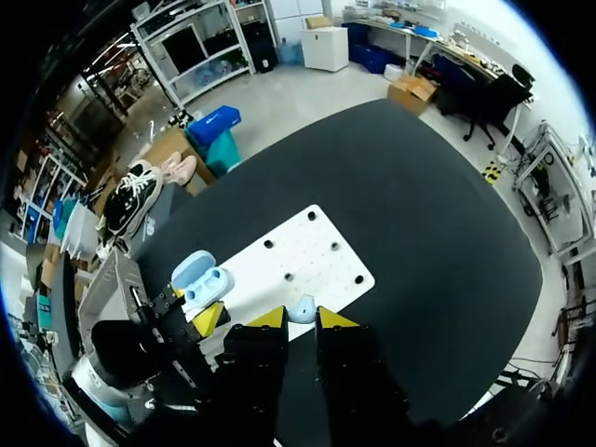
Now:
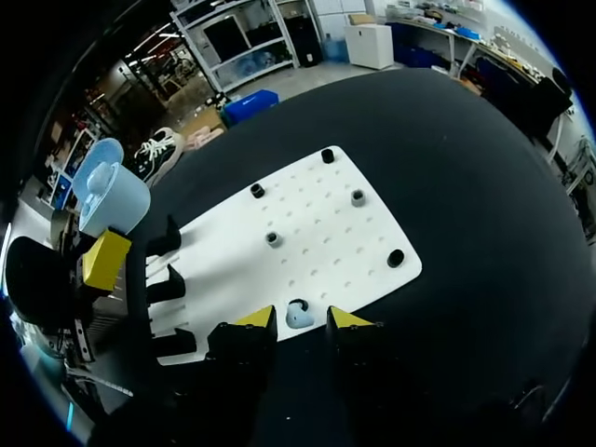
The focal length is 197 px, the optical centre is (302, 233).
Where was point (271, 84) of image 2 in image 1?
[228, 92]
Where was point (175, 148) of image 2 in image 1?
[156, 182]
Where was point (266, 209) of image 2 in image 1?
[277, 256]
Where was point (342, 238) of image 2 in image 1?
[327, 271]
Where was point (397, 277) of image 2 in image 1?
[360, 290]
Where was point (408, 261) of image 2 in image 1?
[366, 280]
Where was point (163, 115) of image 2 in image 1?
[121, 131]
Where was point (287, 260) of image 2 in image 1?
[298, 288]
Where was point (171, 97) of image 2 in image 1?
[128, 110]
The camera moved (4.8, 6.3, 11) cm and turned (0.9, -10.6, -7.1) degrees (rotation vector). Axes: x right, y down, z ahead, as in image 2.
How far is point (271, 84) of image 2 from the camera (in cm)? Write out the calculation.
Match in image 1: (228, 92)
Lens distortion: too large to triangulate
Depth ≈ 203.0 cm
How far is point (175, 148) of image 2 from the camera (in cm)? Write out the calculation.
Match in image 1: (156, 182)
Lens distortion: too large to triangulate
Depth ≈ 52.7 cm
